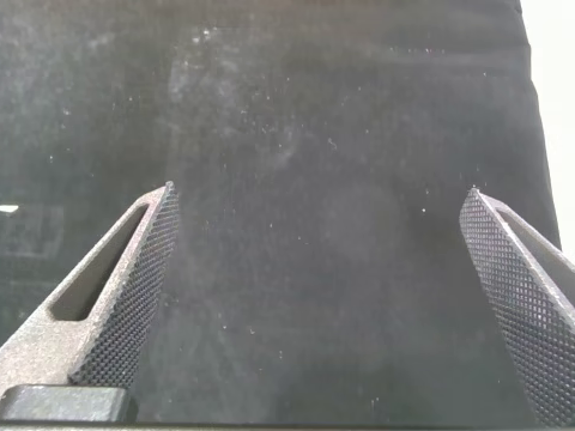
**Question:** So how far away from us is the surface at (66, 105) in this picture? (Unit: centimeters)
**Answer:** 36.4 cm.

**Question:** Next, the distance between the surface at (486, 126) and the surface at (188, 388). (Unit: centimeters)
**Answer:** 36.0 cm.

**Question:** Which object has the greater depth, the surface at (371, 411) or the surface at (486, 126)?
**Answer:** The surface at (486, 126).

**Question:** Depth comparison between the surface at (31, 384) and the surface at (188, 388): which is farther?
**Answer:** The surface at (188, 388).

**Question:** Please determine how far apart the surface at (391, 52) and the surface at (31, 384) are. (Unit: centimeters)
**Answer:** 41.0 cm.

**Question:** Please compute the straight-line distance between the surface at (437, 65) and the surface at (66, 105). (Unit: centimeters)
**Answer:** 36.4 cm.

